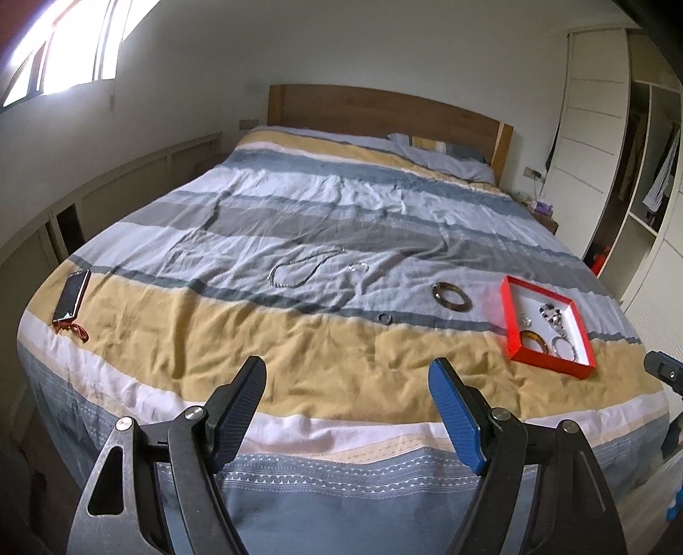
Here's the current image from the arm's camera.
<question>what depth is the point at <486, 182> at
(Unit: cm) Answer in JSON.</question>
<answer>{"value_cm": 146.0}</answer>
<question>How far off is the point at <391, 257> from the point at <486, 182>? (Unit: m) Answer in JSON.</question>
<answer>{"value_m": 1.401}</answer>
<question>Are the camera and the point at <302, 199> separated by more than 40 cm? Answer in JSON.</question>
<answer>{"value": true}</answer>
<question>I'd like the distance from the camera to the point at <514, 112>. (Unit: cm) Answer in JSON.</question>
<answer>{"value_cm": 138.5}</answer>
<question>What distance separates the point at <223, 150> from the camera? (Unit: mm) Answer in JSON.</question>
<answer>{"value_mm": 1831}</answer>
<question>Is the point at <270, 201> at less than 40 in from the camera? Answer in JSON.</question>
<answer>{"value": true}</answer>
